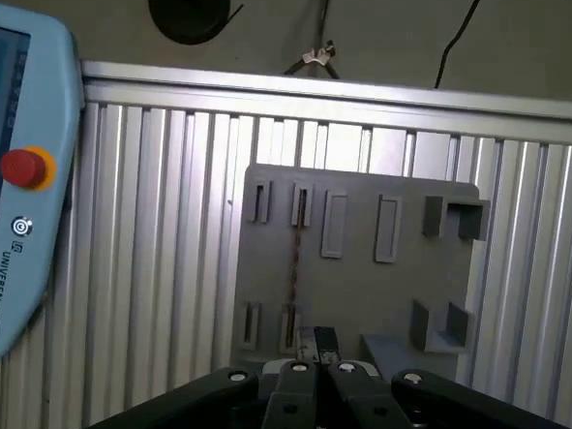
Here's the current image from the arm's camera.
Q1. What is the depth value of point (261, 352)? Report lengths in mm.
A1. 343

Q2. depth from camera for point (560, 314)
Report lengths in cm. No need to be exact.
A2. 35

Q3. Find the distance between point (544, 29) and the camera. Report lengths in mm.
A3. 1107

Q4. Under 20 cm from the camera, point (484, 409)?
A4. Yes

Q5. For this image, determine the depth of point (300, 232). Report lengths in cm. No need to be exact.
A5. 34

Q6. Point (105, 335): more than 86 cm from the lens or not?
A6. No

